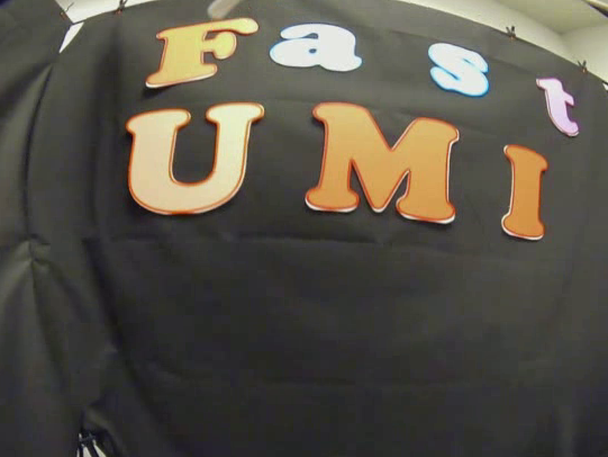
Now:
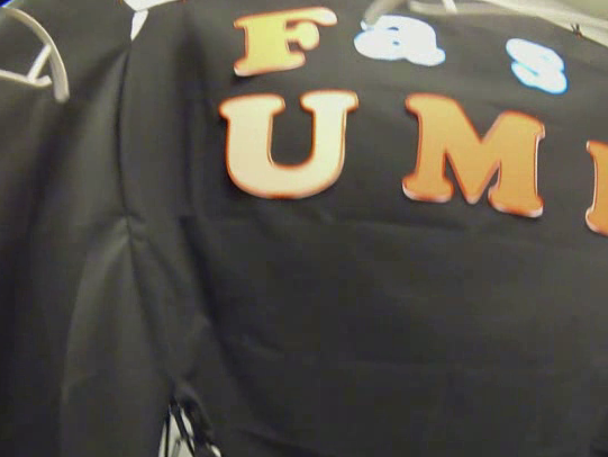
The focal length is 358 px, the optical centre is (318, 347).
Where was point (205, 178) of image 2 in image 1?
[110, 196]
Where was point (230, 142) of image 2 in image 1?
[134, 158]
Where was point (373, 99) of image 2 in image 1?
[280, 109]
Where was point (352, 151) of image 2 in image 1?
[254, 164]
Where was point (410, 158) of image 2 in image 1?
[315, 169]
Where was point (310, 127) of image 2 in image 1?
[213, 141]
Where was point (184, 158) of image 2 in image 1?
[91, 175]
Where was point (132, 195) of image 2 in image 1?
[36, 216]
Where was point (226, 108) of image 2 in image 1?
[132, 123]
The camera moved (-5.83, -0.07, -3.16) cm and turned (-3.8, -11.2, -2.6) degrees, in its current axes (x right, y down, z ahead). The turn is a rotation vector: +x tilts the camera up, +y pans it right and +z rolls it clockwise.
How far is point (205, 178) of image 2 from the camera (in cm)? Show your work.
Match in image 1: (110, 196)
Lens distortion: too large to triangulate
Estimated depth ≈ 72.1 cm
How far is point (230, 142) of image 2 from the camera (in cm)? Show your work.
Match in image 1: (134, 158)
Lens distortion: too large to triangulate
Estimated depth ≈ 65.8 cm
